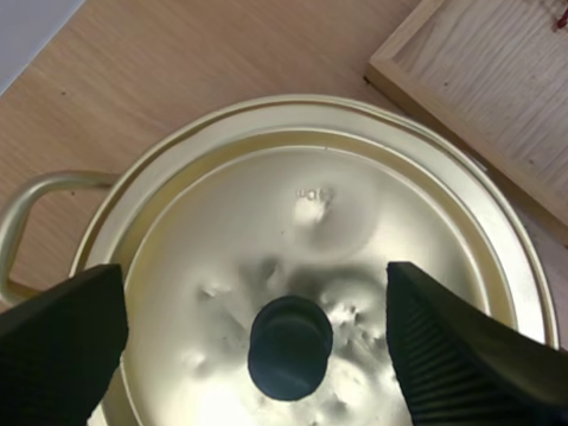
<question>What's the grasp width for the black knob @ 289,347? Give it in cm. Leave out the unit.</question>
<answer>2.4</answer>
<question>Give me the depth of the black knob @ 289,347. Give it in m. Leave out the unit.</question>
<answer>0.132</answer>
